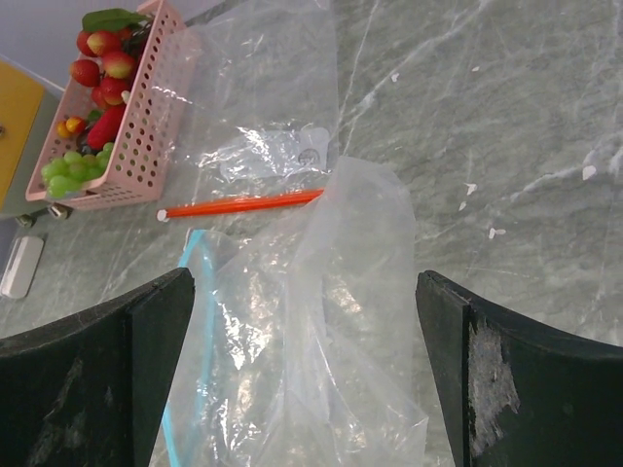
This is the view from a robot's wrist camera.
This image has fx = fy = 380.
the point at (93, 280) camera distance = 536 mm
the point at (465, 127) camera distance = 321 mm
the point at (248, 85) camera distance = 496 mm
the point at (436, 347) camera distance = 124 mm
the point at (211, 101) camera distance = 526 mm
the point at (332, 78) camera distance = 421 mm
